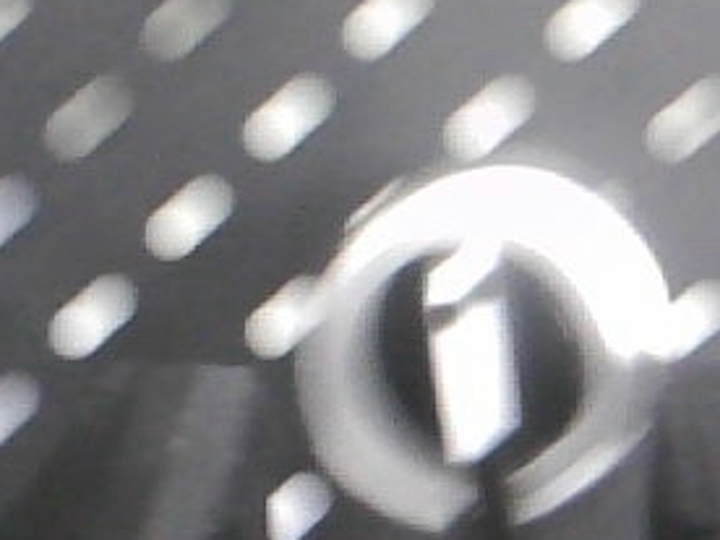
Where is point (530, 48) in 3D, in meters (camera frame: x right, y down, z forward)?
(0.021, -0.027, 0.156)

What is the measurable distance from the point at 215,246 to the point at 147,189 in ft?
0.037

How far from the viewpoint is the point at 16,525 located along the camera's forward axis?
0.096m

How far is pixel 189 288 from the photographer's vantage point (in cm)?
17.0

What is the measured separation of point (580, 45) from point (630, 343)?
0.128ft

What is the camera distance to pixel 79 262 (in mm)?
171

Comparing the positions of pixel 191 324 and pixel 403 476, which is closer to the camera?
pixel 403 476

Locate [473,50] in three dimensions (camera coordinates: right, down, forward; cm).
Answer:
(1.4, -2.7, 15.7)

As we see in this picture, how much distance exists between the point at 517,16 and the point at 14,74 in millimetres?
63

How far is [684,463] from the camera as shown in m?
0.100

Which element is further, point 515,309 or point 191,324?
point 191,324

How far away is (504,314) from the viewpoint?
137 mm

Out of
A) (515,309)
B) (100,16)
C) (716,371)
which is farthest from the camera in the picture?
(100,16)

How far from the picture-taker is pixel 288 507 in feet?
0.588

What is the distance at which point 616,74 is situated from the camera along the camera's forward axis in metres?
0.155

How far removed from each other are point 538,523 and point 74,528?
0.295 feet

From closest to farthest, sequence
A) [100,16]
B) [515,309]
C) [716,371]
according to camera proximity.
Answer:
1. [716,371]
2. [515,309]
3. [100,16]

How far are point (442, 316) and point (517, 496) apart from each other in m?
0.025

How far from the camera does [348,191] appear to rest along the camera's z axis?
0.164 metres

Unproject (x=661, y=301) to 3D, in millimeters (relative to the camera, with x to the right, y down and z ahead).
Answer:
(36, 4, 155)

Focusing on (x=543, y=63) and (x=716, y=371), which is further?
(x=543, y=63)

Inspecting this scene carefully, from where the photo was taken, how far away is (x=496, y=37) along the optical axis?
0.512ft
